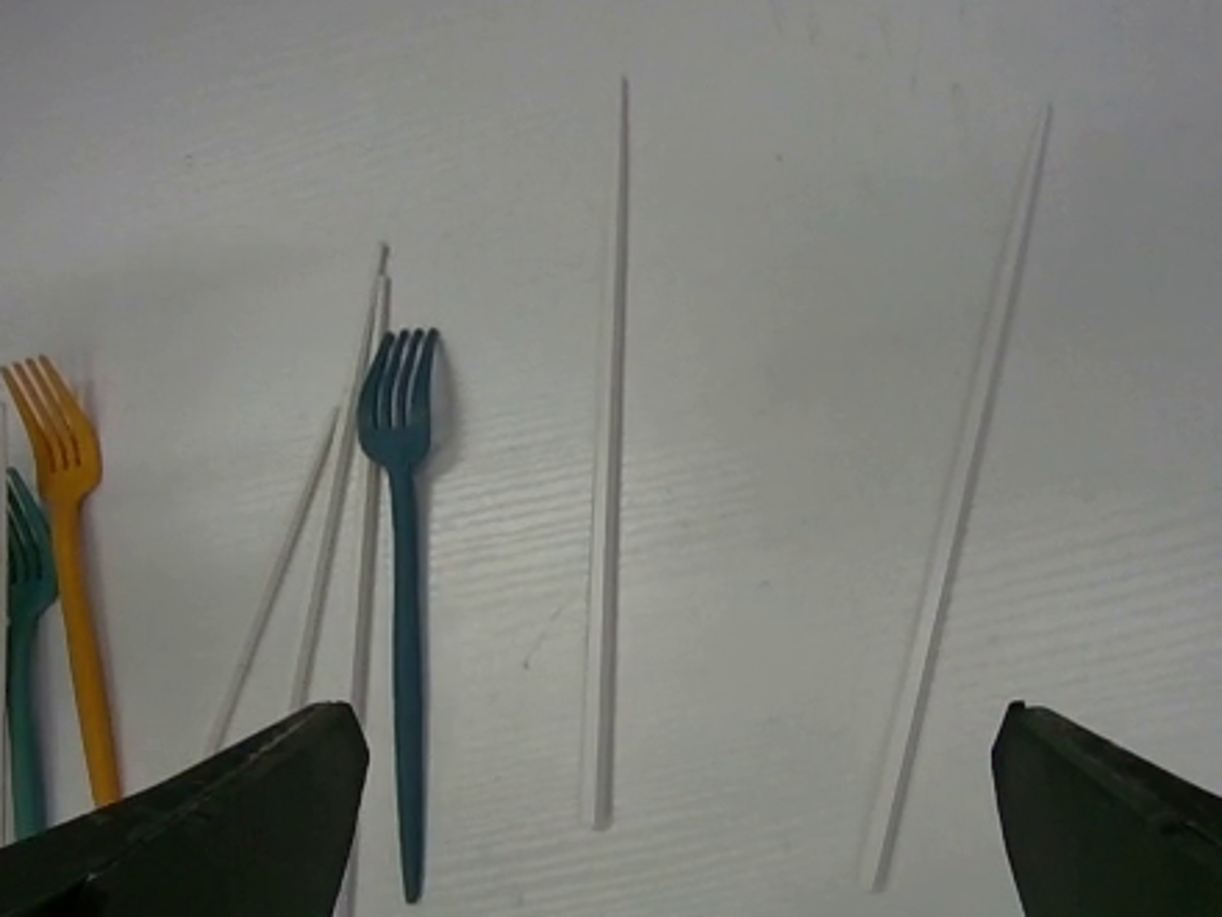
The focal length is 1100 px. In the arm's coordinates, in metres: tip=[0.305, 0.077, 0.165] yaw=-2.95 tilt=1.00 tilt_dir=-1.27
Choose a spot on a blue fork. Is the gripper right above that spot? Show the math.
Blue fork: pixel (406, 623)
Where the gripper would land: (781, 725)
Gap right in the picture ≈ -0.113 m
Gap up in the picture ≈ 0.031 m
Picture right, in the arm's axes = (cos(yaw), sin(yaw)) = (cos(-2.95), sin(-2.95)) = (-0.982, -0.190)
Picture up, in the arm's axes = (-sin(yaw), cos(yaw)) = (0.190, -0.982)
Move = gap right * picture right + gap up * picture up = -0.113 * (-0.982, -0.190) + 0.031 * (0.190, -0.982) = (0.117, -0.009) m
Goal = tip + move = (0.305, 0.077) + (0.117, -0.009) = (0.422, 0.068) m
Distance to move = sqrt(0.117^2 + (-0.009)^2) = 0.117 m
Lined up (within 0.02 m)? 0.117 >= 0.02, so no
